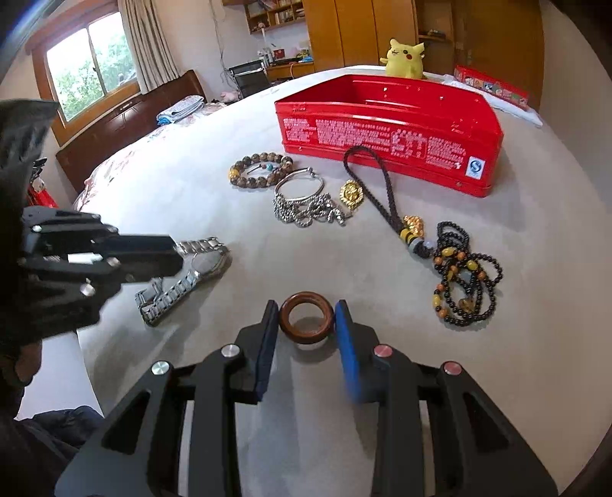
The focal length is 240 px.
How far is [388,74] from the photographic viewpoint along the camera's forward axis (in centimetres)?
58.4

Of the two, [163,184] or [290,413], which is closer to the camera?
[290,413]

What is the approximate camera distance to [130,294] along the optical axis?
0.16 m

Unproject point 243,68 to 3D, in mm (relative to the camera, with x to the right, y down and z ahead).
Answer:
(-651, -1868, 1806)

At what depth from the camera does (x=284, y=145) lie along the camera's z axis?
26.9 cm

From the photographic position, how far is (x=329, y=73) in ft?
2.41

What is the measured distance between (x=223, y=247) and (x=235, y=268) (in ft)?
0.06

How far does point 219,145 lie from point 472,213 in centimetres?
36.5

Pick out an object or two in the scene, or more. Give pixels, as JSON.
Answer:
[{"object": "brown wooden ring", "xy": [305, 323]}, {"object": "black-and-yellow bead necklace", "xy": [465, 283]}]

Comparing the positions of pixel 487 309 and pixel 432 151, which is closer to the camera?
pixel 487 309

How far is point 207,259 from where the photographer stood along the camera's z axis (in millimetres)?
160

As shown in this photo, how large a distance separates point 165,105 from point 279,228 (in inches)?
106.28

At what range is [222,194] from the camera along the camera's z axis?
0.762 ft

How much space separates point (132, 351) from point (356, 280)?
0.17 metres

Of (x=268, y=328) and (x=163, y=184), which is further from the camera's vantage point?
(x=163, y=184)

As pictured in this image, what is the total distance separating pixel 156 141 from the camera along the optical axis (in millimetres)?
1579

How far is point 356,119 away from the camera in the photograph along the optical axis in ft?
0.64

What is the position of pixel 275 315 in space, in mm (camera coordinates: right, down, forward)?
(-16, 32, 111)
